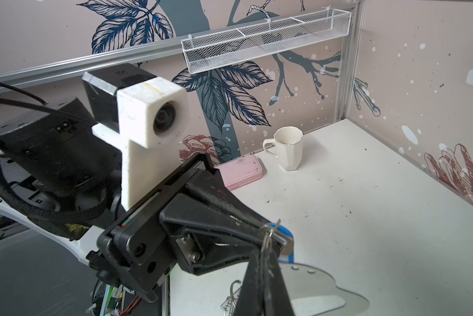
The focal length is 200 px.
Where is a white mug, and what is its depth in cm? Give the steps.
Position in the image: (288, 136)
Opposite edges: (274, 133), (301, 158)
Apparent size = sqrt((301 - 274)**2 + (158 - 133)**2) = 37 px
Physical size ~ 10.6 cm
Depth = focal length * physical size / apparent size = 200 * 10.6 / 37 = 57.3 cm
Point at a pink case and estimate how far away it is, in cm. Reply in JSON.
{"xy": [241, 170], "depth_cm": 61.0}
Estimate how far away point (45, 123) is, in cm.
13.9
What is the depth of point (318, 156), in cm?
65.1
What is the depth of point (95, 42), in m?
0.449
